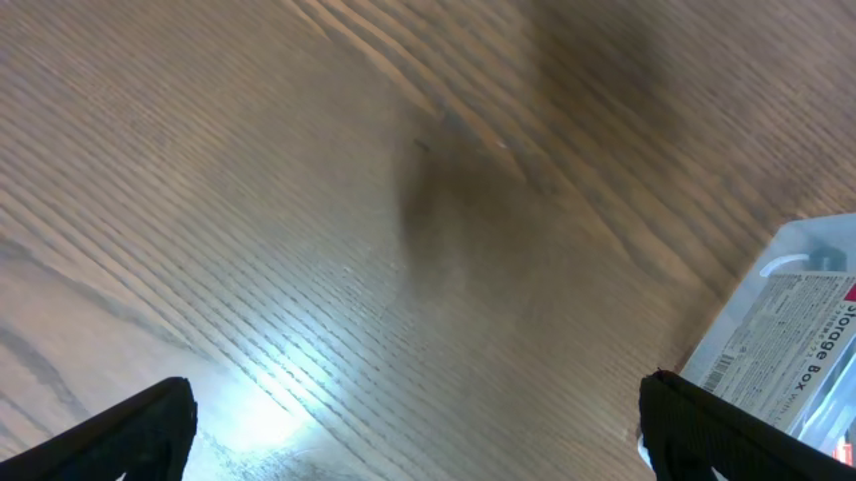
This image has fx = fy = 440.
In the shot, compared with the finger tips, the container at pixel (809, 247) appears higher.
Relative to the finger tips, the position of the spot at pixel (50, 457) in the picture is lower.
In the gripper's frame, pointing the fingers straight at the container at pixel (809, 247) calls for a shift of 0.195 metres to the right and 0.027 metres down.
